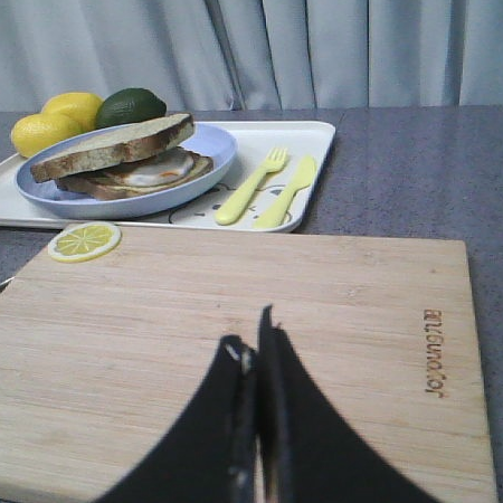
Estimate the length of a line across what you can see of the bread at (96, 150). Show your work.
Actual span ≈ 16.4 cm
Endpoints: (31, 166), (193, 128)
Span in the image = sqrt((193 - 31)^2 + (166 - 128)^2) = 166 px
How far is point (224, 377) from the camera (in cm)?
9.3
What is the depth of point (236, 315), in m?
0.34
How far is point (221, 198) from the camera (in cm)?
52.5
